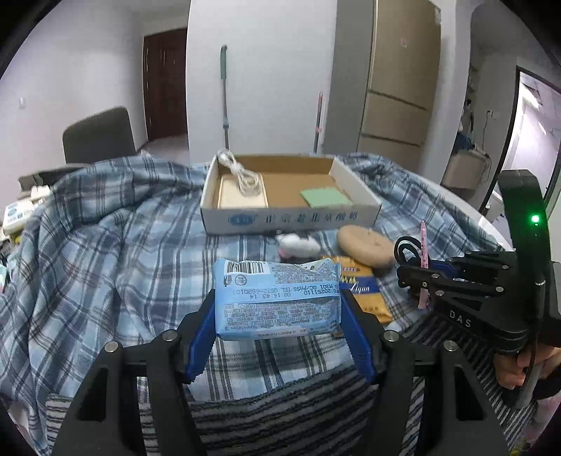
The depth of the point at (267, 363) is 151 mm.
Looking through the camera, the point at (304, 286) is about 106 mm away.
Of the point at (399, 133) and the point at (421, 196), the camera is closer to the point at (421, 196).
Along the camera's viewing axis, the point at (247, 353) is 156 mm out.
The distance from the point at (399, 133) to the point at (247, 353) is 1306 mm.
The distance between the lens and the point at (186, 363) is 63 mm.
The camera sees the point at (232, 114) at a depth of 1199 mm.
The distance separating the point at (421, 196) and the point at (267, 363) is roughly 375 mm.
